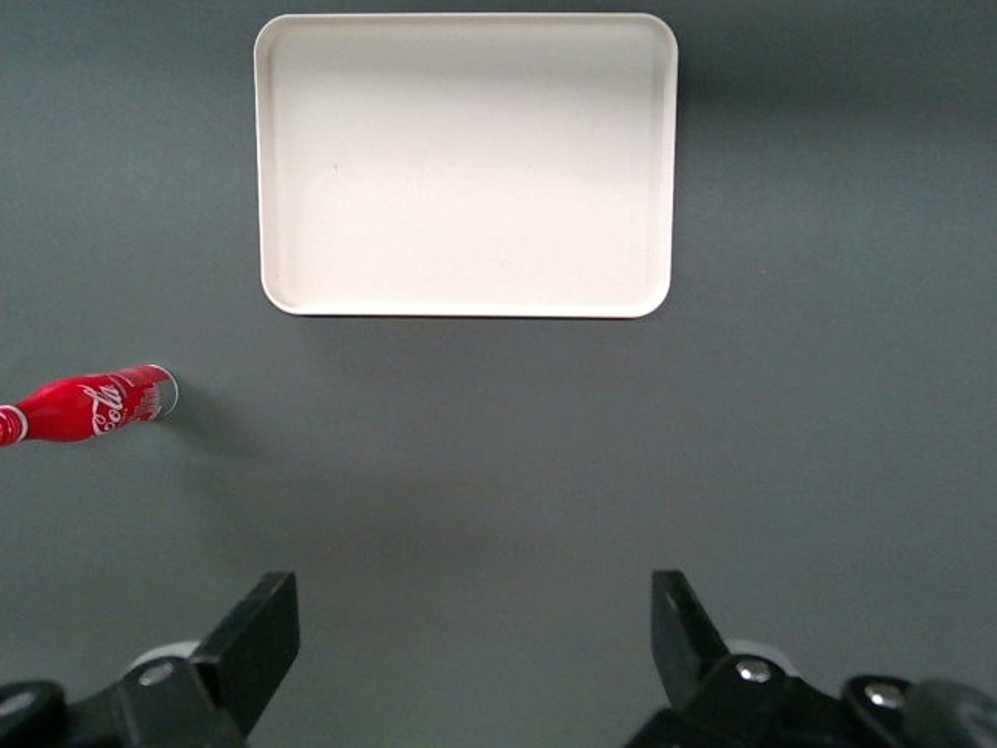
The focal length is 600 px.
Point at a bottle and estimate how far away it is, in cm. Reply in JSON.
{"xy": [73, 409], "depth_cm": 41.5}
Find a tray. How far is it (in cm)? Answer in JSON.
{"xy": [472, 164], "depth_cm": 54.2}
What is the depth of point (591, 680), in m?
0.593
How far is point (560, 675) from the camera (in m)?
0.594
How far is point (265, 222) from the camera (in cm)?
55.3
